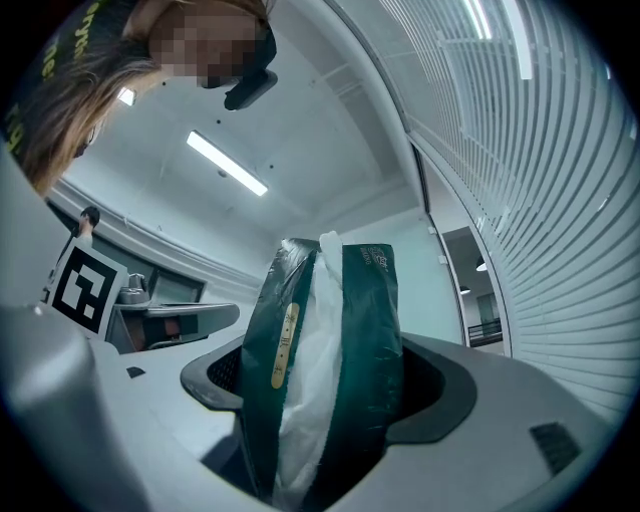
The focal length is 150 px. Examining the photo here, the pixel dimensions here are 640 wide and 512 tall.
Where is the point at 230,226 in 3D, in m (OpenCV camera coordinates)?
(-1.740, -0.570, 2.662)

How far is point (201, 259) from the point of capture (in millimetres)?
1904

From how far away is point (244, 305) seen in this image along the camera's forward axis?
269.8 centimetres

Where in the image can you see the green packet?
(364, 330)

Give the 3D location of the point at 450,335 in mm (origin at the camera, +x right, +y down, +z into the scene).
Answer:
(1037, 638, 897)

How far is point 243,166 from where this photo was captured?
1.52 meters

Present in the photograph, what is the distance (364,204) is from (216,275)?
8.853 ft

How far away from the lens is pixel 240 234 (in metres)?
2.81

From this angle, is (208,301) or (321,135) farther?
(208,301)

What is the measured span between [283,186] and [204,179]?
4.569ft

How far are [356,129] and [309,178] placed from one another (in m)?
1.04

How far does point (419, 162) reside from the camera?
0.99 m

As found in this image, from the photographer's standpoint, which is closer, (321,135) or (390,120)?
(390,120)

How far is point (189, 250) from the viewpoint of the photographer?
5.759 ft

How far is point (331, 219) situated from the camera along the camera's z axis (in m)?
2.56

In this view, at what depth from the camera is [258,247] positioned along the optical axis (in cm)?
310.4

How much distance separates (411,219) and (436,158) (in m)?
1.05
